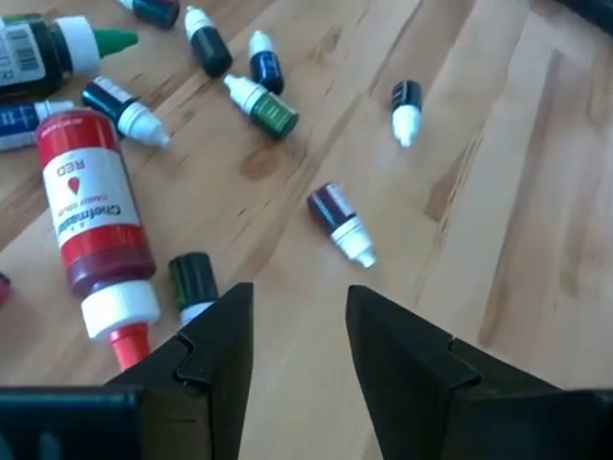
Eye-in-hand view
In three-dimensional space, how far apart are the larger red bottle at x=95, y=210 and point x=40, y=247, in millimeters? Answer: 42
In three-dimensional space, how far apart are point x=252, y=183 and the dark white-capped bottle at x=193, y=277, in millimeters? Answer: 74
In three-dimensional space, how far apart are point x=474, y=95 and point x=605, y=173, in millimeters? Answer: 132
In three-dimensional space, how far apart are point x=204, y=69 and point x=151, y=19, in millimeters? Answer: 50
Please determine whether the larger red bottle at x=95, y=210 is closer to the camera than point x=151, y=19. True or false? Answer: true
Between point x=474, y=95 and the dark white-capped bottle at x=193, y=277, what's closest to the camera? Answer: dark white-capped bottle at x=193, y=277
